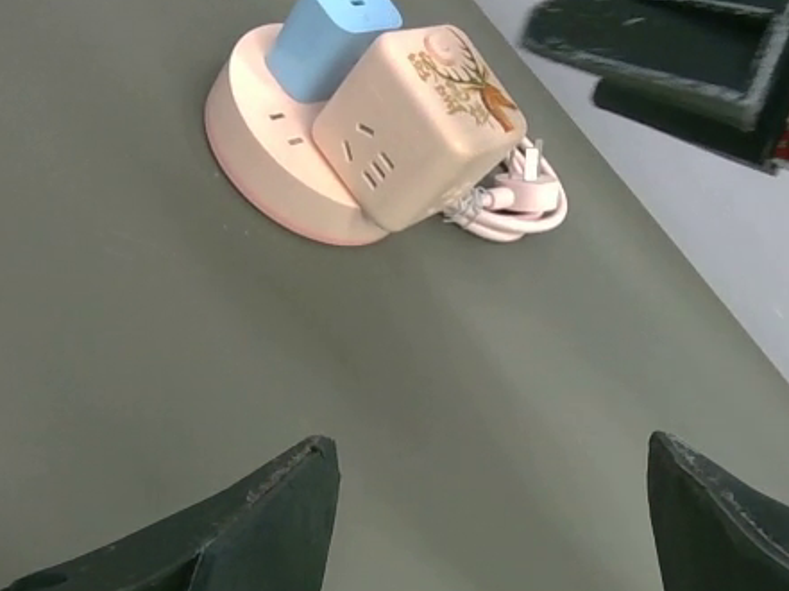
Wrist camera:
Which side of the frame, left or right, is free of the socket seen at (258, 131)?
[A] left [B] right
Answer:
[B]
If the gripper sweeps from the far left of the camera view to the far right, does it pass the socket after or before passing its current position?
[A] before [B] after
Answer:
[A]
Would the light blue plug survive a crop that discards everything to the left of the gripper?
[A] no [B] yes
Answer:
[A]
